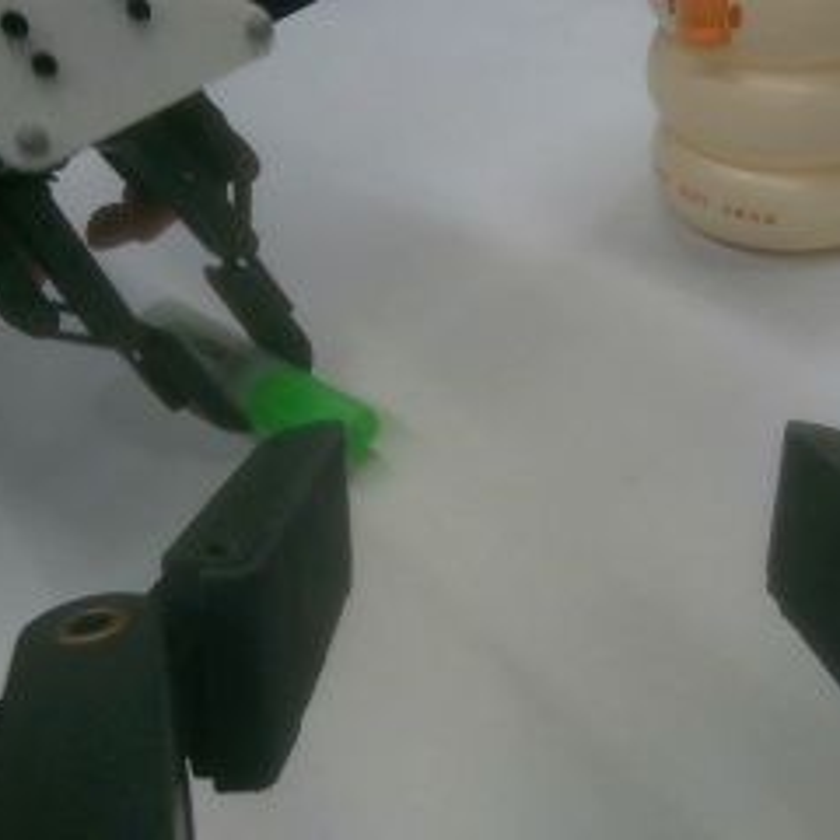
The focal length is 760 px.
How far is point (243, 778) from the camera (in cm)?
7.1
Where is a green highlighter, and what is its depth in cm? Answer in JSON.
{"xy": [267, 393], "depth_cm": 23.5}
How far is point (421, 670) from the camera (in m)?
0.19
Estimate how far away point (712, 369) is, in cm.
23.4
